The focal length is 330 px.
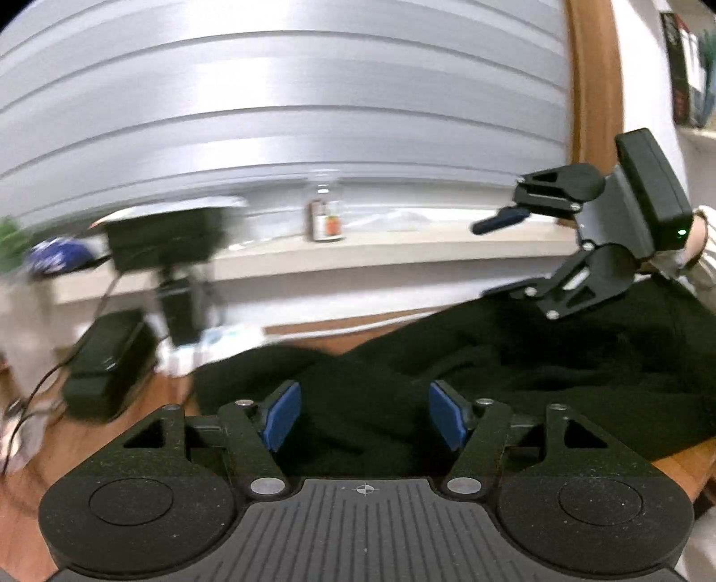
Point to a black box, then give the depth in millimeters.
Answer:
(108, 363), 254 millimeters

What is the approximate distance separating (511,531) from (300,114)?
47.4cm

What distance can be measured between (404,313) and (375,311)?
0.041 meters

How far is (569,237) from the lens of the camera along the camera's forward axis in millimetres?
510

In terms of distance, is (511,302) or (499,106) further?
(499,106)

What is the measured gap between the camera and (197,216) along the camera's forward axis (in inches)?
12.26

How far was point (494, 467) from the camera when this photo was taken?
6.4cm

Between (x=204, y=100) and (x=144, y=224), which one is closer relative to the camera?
(x=144, y=224)

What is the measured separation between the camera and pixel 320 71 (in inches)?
14.82

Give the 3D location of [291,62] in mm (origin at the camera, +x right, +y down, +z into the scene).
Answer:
(-103, -329, 359)

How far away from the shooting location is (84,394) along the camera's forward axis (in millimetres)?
227

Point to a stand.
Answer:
(166, 237)

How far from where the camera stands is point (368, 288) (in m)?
0.456

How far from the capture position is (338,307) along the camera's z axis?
17.83 inches

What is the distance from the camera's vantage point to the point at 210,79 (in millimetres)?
337

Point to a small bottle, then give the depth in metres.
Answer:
(327, 222), 0.381 metres

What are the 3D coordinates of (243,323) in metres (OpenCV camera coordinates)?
(-0.159, 0.022, 0.414)

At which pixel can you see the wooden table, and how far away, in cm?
[148,399], 28.3 cm

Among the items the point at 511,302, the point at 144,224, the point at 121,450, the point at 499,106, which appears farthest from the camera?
the point at 499,106

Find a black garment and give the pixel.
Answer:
(515, 367)

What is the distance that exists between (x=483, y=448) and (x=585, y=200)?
0.820ft

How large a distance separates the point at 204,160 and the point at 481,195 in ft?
1.459
